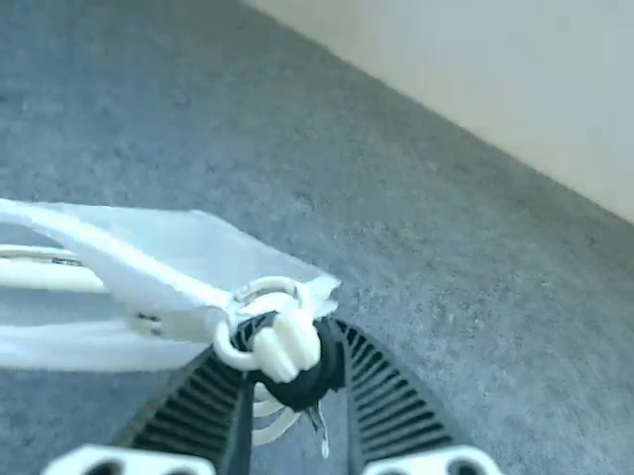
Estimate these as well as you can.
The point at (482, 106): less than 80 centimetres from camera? Yes
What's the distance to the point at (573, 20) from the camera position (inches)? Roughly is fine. Roughly 16 inches.
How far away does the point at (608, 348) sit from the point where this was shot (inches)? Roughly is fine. That's 14 inches.
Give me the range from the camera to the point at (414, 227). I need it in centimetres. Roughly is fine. That's 40 centimetres.
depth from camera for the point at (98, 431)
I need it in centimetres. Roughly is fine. I'd say 23 centimetres.
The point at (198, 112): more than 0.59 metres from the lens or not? No
